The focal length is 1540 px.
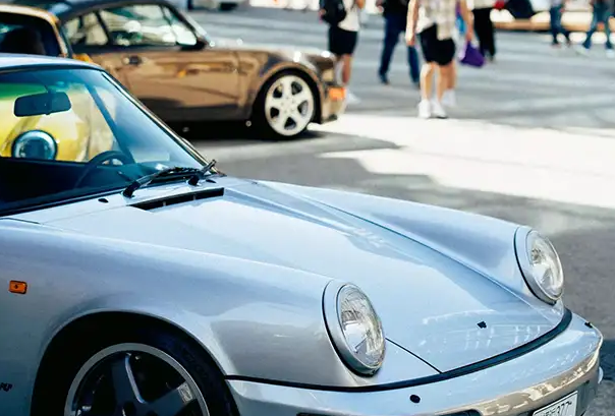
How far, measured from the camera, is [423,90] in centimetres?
1504

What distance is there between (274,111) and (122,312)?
9105 millimetres

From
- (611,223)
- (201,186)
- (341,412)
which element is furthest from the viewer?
(611,223)

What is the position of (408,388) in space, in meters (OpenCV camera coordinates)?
(0.25, 0.45, 3.87)

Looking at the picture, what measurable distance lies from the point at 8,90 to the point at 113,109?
43 centimetres

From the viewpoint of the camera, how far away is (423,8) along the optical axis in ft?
49.0

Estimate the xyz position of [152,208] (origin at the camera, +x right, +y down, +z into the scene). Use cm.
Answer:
(-47, 0, 462)

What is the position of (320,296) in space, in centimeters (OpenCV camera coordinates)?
(3, 22, 388)

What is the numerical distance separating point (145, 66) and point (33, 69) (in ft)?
23.5

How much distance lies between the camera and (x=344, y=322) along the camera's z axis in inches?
152

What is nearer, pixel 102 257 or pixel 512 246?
pixel 102 257

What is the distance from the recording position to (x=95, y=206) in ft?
15.0

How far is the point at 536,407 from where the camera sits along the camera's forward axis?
4.05 m

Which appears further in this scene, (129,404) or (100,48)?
(100,48)

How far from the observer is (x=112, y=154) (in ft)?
16.5

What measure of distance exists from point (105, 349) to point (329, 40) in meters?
13.4

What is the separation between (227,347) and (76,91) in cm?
158

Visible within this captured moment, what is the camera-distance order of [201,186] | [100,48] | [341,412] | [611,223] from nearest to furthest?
1. [341,412]
2. [201,186]
3. [611,223]
4. [100,48]

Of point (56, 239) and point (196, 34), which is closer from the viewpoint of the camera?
point (56, 239)

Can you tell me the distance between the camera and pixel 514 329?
4365 mm

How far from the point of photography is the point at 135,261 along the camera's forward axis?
4051mm

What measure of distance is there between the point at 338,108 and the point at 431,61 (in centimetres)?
204

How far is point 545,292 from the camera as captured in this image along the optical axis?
15.6 feet
